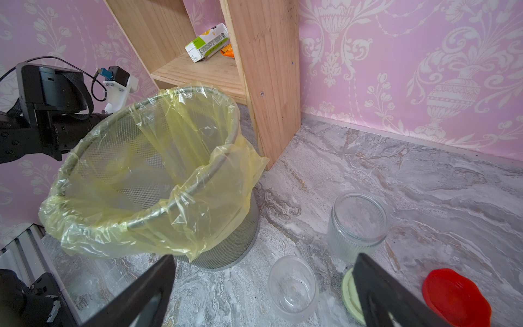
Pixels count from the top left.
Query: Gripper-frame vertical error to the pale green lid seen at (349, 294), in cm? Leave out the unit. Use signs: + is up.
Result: -24.5
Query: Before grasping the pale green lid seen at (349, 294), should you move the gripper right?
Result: Yes
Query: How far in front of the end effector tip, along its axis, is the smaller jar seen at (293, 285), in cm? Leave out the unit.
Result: 14.8
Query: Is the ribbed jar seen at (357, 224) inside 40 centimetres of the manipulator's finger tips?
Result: Yes
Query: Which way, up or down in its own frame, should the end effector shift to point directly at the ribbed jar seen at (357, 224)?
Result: down
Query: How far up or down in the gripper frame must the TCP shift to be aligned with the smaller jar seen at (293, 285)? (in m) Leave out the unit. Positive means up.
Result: -0.262
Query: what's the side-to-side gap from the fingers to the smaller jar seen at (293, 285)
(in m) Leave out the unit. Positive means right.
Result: +0.058
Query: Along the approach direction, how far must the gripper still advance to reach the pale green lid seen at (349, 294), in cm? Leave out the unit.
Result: 12.4
